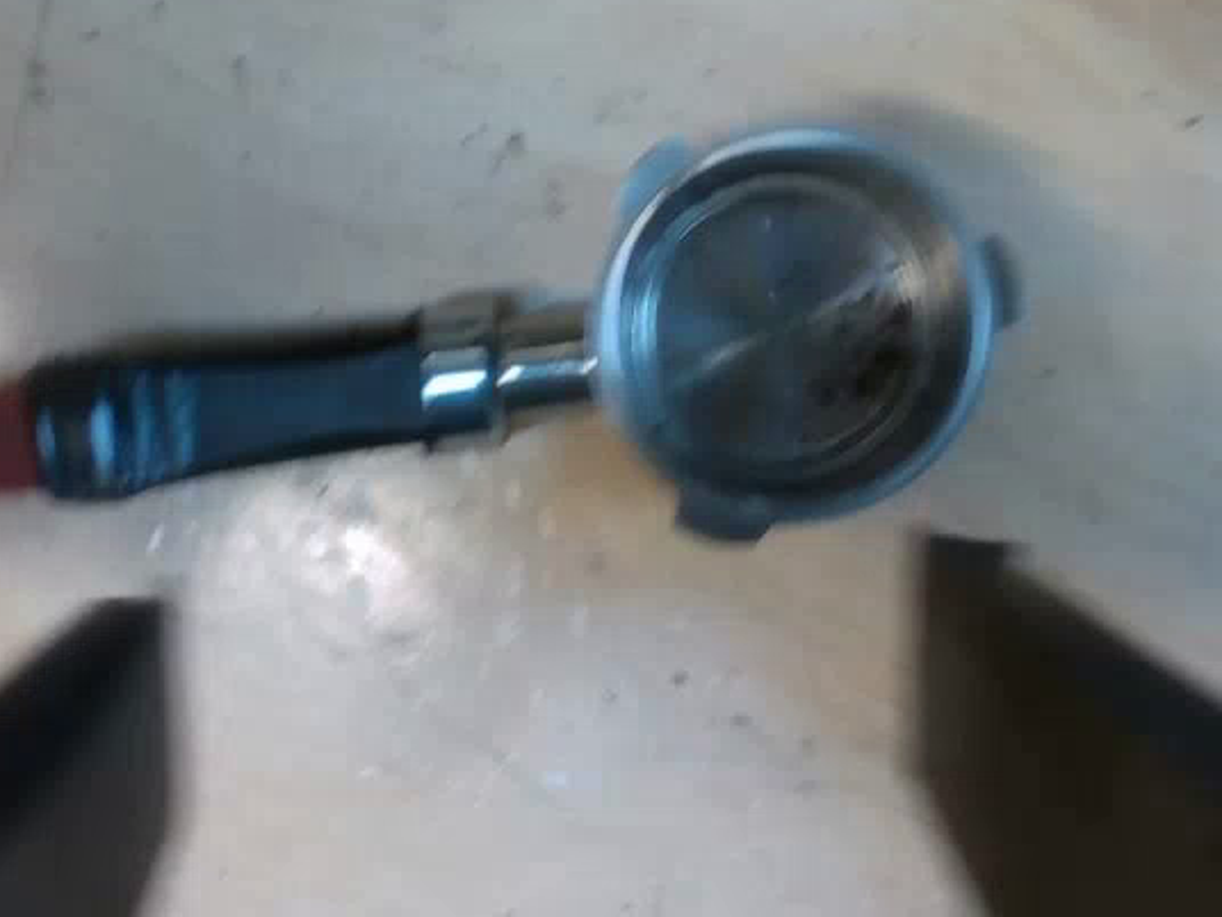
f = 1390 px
Lengthwise, the dark handle located at 124,425 comes in at around 7.0 centimetres.
The image puts the dark handle located at 124,425 at a depth of 24.8 centimetres.
For the dark handle located at 124,425, the width is 2.1 centimetres.
